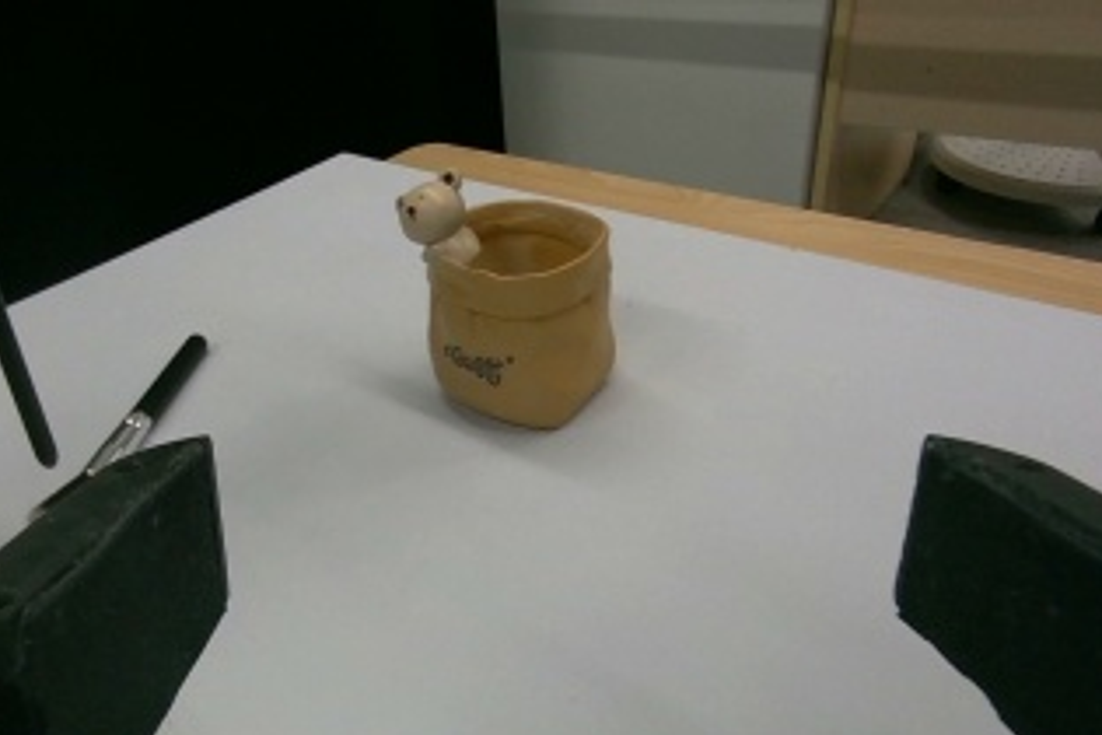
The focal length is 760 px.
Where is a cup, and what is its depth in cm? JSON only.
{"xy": [523, 316], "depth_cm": 29.8}
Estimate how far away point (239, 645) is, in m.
0.264
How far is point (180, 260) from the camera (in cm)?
52.8
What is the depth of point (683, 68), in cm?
143.9
